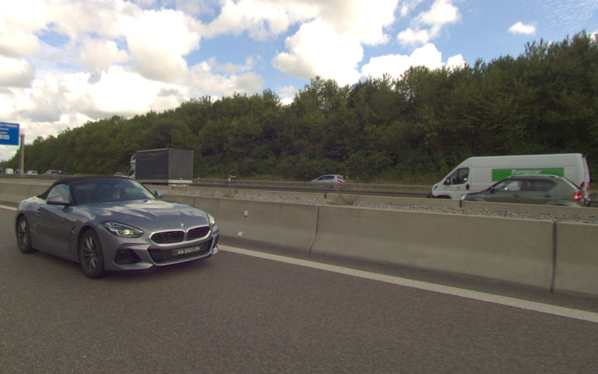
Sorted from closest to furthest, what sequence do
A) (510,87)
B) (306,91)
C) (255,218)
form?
1. (255,218)
2. (510,87)
3. (306,91)

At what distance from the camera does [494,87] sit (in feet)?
159

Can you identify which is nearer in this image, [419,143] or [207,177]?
[207,177]

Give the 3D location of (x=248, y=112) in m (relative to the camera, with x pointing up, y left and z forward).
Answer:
(13.89, 9.65, 78.55)

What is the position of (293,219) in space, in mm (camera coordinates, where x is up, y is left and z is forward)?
(-579, 111, 7688)

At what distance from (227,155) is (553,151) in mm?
50745

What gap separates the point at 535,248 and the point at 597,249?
0.60 meters

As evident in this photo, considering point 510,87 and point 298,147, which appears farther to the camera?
point 298,147

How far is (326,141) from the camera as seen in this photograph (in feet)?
196

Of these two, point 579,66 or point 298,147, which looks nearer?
point 579,66

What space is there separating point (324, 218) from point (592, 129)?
4819cm

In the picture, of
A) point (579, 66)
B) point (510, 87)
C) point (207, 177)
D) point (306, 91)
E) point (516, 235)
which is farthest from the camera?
point (306, 91)

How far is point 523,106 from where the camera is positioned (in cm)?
4548

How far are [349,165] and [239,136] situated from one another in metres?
23.0

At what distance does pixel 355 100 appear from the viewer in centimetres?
6902

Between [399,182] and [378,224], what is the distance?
4749 centimetres

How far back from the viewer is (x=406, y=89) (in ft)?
213

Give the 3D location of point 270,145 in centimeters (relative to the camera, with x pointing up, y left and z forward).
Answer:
(749, 522, 7683)

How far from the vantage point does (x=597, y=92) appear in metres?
40.0

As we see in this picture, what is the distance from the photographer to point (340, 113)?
60079 mm

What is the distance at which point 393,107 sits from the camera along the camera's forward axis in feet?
197

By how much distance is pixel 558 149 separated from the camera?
47.8 meters

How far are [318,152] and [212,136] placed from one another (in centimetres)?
2452
